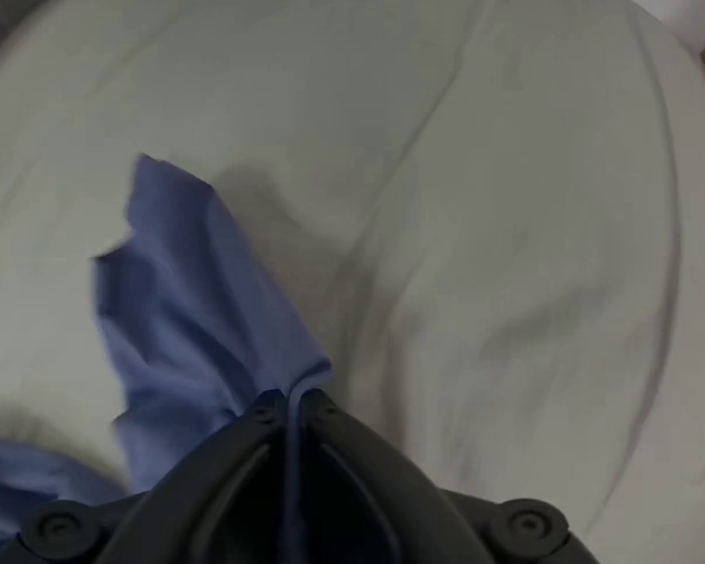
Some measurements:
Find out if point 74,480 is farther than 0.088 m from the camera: yes
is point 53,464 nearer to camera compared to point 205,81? yes
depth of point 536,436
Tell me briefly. 0.136 m or so.
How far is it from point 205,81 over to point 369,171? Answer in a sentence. It comes to 0.140 m.
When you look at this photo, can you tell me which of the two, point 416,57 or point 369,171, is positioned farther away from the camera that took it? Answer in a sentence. Point 416,57 lies farther out.
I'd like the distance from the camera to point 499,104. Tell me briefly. Depth: 0.185 m.
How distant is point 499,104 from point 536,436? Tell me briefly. 0.193 m
